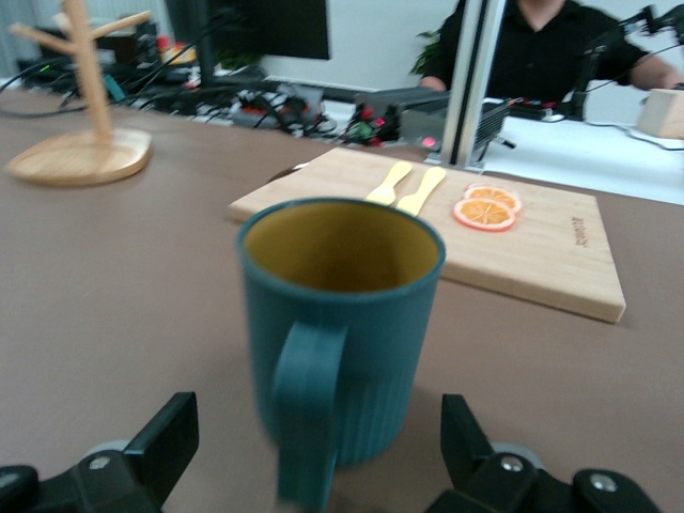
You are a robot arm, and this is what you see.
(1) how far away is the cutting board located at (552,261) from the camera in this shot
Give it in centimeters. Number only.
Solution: 33.1
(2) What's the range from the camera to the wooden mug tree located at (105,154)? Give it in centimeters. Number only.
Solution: 50.7
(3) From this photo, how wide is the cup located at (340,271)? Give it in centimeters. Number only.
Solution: 6.9
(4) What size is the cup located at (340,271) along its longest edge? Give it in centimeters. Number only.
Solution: 11.8
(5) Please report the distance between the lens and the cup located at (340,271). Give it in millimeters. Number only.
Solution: 211
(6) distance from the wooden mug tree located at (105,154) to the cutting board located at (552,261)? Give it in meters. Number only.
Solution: 0.512
